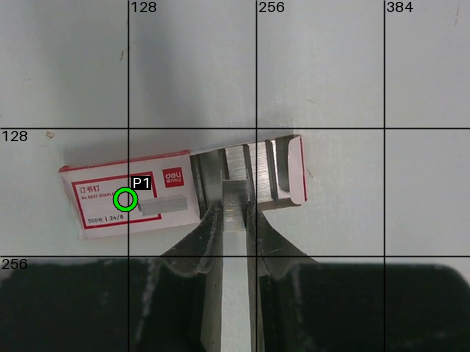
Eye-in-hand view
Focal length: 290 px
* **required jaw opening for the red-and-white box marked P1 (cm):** 3.9
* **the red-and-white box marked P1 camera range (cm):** 15.0
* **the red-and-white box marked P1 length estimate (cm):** 6.5
